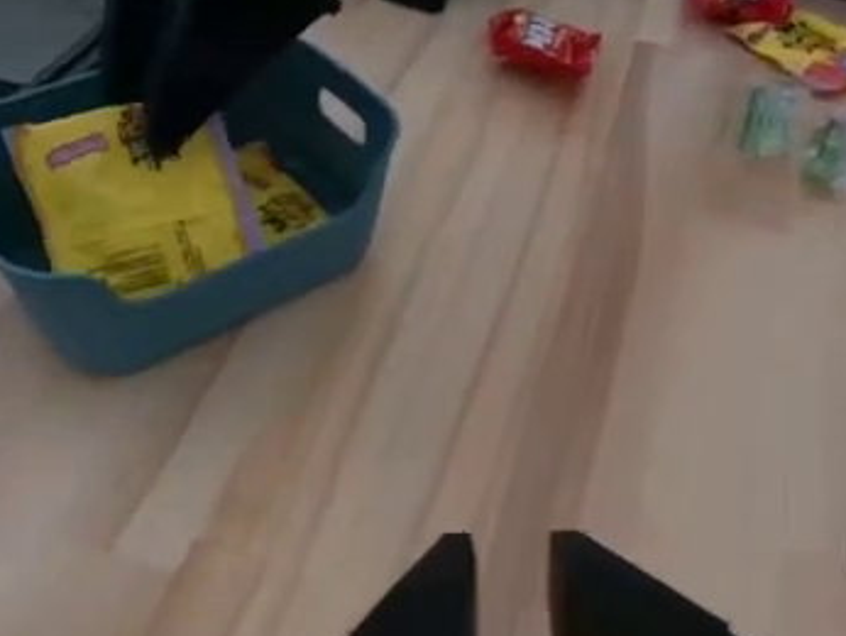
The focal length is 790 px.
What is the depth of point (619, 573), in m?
0.089
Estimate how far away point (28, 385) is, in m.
0.286
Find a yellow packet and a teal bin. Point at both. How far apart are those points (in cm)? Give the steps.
Yellow packet: pixel (143, 218), depth ≈ 29.2 cm
Teal bin: pixel (116, 336), depth ≈ 27.3 cm
Gap in the image plane ≈ 4.6 cm
Depth gap = 29.2 − 27.3 = 1.9 cm
Distance = √(gap in the image plane² + depth gap²) = √(4.6² + 1.9²) = 5.0 cm
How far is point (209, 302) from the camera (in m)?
0.285
